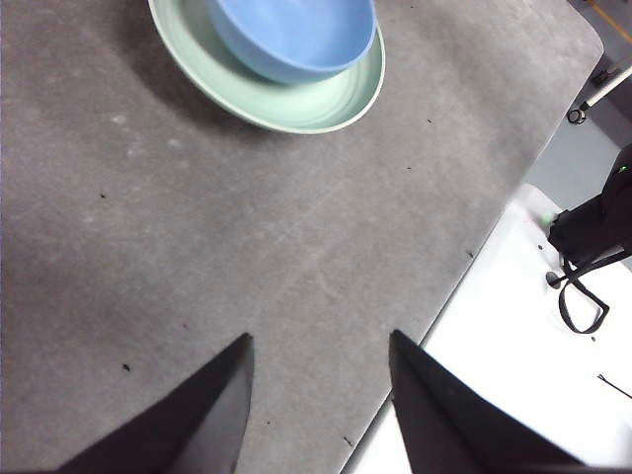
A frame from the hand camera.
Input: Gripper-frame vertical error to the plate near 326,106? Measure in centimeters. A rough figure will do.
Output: It's 4 centimeters up.
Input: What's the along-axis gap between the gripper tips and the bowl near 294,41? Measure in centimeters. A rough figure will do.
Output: About 36 centimeters.
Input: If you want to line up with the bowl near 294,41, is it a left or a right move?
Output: Hmm, left.
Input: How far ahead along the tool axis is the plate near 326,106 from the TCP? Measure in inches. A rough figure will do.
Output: Approximately 14 inches.
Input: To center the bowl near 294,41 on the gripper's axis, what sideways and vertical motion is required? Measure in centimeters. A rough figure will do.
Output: Go 3 centimeters left and 10 centimeters up.
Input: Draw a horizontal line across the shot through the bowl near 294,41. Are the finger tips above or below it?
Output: The finger tips appear below the bowl near 294,41 in the shot.
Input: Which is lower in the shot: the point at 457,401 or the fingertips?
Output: In the shot, the point at 457,401 appears lower than the fingertips.
